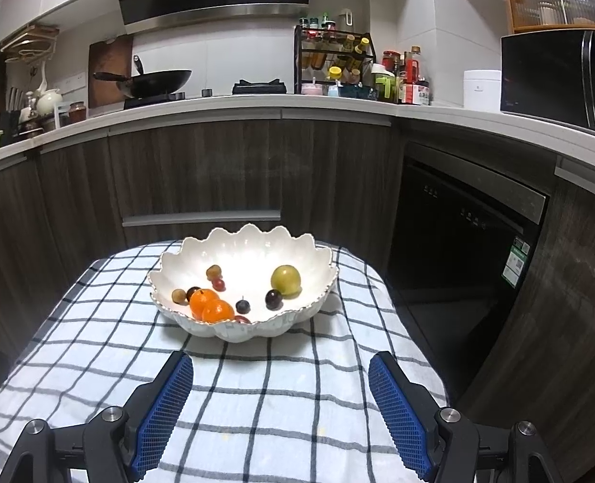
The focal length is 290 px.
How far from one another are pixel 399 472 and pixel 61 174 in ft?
4.131

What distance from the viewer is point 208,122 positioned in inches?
33.16

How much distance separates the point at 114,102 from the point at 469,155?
155.4cm

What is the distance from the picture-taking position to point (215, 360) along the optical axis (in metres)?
0.339

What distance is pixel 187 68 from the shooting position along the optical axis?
1.206 m

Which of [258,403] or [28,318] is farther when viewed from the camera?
[28,318]

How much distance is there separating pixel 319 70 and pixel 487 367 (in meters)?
1.327

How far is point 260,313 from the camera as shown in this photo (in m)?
0.419

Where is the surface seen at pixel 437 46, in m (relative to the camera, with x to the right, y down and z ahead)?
(0.515, -0.725, 0.812)

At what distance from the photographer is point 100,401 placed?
0.823 ft

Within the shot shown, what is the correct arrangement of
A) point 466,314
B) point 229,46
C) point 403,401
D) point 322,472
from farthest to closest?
point 229,46
point 466,314
point 322,472
point 403,401

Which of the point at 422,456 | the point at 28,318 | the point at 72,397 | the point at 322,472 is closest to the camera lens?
the point at 422,456

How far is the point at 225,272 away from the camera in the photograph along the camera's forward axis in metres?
0.520

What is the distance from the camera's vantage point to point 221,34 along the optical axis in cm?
114.5

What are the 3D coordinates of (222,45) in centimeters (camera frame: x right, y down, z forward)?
(-34.4, -97.4, 117.4)

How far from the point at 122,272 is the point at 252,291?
0.280 meters

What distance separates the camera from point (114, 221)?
3.077 feet

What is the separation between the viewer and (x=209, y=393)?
290 mm

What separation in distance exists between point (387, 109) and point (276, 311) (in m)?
0.748

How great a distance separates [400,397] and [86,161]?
1.134 m

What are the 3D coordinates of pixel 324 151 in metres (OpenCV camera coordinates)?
(0.090, -0.291, 0.920)

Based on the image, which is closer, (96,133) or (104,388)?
(104,388)

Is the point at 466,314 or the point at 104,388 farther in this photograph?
the point at 466,314
